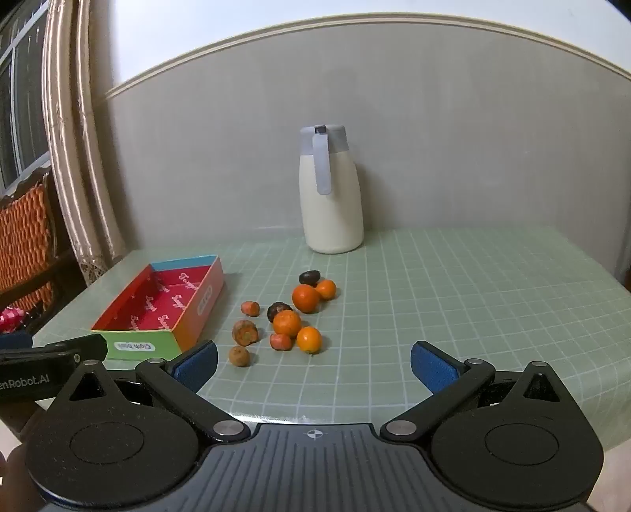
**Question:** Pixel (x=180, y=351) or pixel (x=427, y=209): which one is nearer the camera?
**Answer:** pixel (x=180, y=351)

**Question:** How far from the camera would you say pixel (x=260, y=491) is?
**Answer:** around 3.9 centimetres

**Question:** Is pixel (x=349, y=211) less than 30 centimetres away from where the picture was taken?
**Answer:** no

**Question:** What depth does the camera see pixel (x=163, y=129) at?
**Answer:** around 68.5 centimetres

